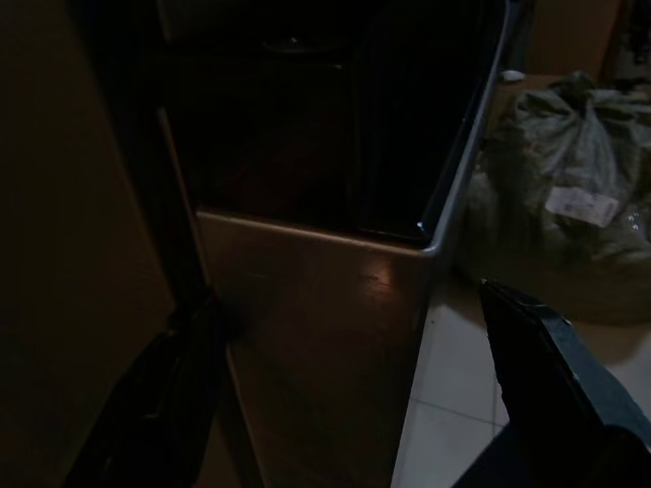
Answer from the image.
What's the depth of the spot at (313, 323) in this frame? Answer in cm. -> approx. 10.3 centimetres
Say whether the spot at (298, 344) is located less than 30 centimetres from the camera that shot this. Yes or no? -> yes
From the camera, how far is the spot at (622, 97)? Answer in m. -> approx. 0.992 metres
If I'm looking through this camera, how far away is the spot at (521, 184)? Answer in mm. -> approx. 948 millimetres
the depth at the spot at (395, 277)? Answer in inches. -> approx. 3.5 inches
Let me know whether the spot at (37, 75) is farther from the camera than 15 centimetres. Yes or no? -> no
